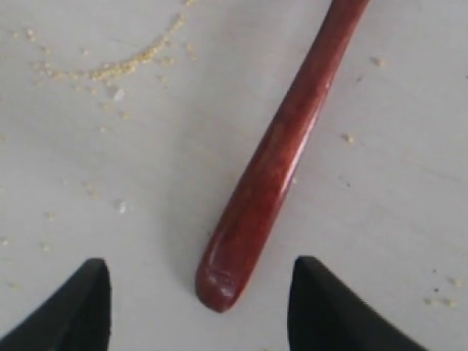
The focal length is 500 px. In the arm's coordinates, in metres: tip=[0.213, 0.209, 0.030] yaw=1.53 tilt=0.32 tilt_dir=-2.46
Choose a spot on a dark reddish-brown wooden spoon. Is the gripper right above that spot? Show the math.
Dark reddish-brown wooden spoon: pixel (228, 263)
Spot straight below the gripper: (221, 254)
Gap right in the picture ≈ 0.002 m
Gap up in the picture ≈ -0.003 m
Picture right, in the arm's axes = (cos(yaw), sin(yaw)) = (cos(1.53), sin(1.53)) = (0.041, 0.999)
Picture up, in the arm's axes = (-sin(yaw), cos(yaw)) = (-0.999, 0.041)
Move = gap right × picture right + gap up × picture up = 0.002 × (0.041, 0.999) + (-0.003) × (-0.999, 0.041) = (0.003, 0.002) m
Target = tip + move = (0.213, 0.209) + (0.003, 0.002) = (0.216, 0.211) m
Length of the move = √(0.003² + 0.002²) = 0.004 m
Lined up (within 0.02 m)? 0.004 < 0.02, so yes
